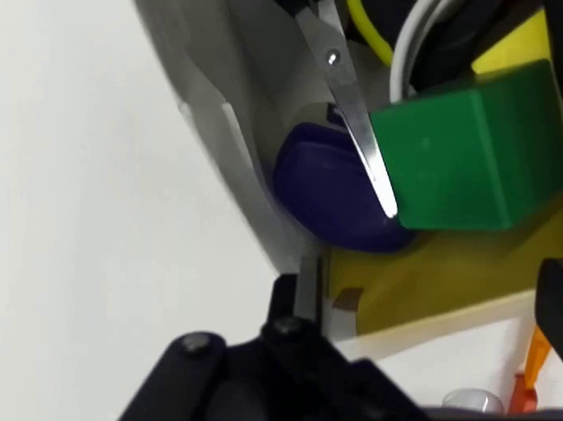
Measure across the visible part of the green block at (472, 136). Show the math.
True span ≈ 5.1 cm
Edges: (458, 85), (498, 230)
Span in pixels = √((498 - 458)² + (230 - 85)²) = 150 px
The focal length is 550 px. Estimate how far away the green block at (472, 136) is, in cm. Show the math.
Distance = focal length × true span / span in pixels = 550 × 5.1 / 150 = 18.7 cm
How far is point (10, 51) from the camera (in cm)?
27.9
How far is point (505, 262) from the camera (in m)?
0.239
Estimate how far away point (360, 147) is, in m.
0.221
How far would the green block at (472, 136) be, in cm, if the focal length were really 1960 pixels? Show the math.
Distance = focal length × true span / span in pixels = 1960 × 5.1 / 150 = 66.6 cm
